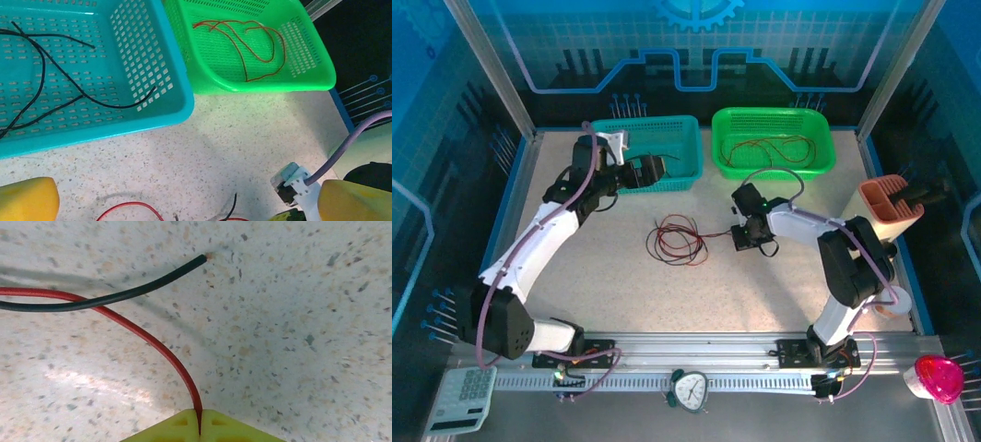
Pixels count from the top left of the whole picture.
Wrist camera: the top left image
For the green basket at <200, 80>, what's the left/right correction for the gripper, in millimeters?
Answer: Right by 19 mm
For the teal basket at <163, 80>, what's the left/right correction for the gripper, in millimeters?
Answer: Left by 31 mm
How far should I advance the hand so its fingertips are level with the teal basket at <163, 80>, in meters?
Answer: 0.242 m
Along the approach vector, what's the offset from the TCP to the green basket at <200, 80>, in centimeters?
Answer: 29.0 cm
